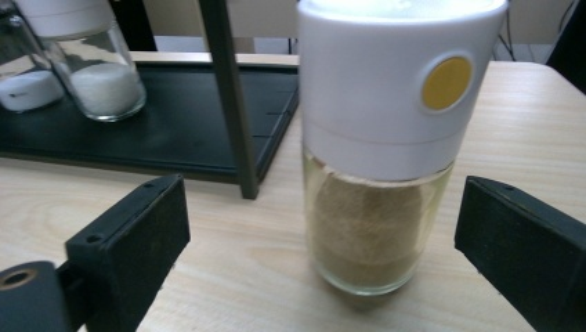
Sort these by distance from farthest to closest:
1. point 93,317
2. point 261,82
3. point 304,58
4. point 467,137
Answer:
point 261,82 → point 467,137 → point 304,58 → point 93,317

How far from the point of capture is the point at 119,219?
65mm

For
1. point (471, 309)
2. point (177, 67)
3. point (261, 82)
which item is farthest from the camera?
point (177, 67)

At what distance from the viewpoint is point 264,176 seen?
22.9cm

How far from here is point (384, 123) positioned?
0.279 feet

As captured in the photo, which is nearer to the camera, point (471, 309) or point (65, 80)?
point (471, 309)

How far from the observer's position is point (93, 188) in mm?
230

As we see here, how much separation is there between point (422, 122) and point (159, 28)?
193.1 cm

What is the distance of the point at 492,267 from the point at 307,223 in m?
0.08

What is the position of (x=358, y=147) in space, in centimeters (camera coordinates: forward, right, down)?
(9.3, 2.0, -0.6)

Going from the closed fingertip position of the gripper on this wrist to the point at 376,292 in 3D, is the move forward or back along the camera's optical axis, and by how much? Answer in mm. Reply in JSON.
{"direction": "forward", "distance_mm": 31}

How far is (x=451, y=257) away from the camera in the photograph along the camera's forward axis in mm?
168

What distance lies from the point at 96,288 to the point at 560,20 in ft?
5.65

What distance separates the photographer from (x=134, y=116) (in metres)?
0.29

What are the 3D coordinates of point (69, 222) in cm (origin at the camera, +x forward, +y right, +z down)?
(20.4, -15.2, 3.8)

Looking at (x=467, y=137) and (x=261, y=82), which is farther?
(x=261, y=82)

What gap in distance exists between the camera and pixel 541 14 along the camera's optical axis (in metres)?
1.22

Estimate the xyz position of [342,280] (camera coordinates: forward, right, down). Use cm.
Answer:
(14.2, 2.3, 5.4)

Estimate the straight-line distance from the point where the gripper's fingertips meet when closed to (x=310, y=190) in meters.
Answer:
0.01

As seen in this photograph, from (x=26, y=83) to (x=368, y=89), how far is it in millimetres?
369

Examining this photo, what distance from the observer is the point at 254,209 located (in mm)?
204

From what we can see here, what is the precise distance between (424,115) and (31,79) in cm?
38.2

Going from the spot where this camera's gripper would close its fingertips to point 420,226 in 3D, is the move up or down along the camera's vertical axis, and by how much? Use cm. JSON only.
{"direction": "down", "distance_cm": 1.8}

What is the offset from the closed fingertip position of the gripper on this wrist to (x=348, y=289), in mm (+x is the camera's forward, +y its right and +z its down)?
(33, 18, 53)

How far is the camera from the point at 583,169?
8.61 inches

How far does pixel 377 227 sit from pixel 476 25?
7.2 cm

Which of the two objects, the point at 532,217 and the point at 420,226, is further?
the point at 420,226
